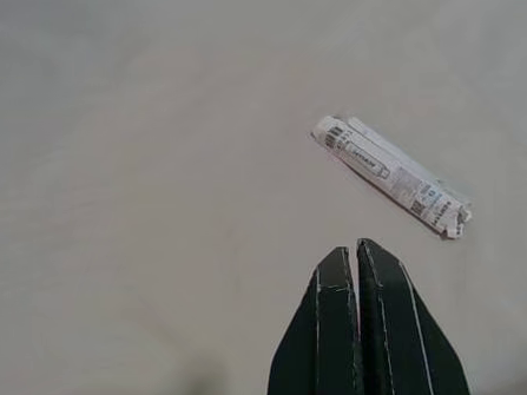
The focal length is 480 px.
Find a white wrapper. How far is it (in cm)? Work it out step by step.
Position in the image: (350, 139)
Opposite edges: (323, 119), (463, 224)
Apparent size = √((463 - 323)² + (224 - 119)²) = 175 px
True size ≈ 14.7 cm
Distance from the camera = focal length · true size / apparent size = 480 · 14.7 / 175 = 40.3 cm
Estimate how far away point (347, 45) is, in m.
0.489
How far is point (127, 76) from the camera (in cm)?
47.9
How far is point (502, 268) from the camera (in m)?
0.334
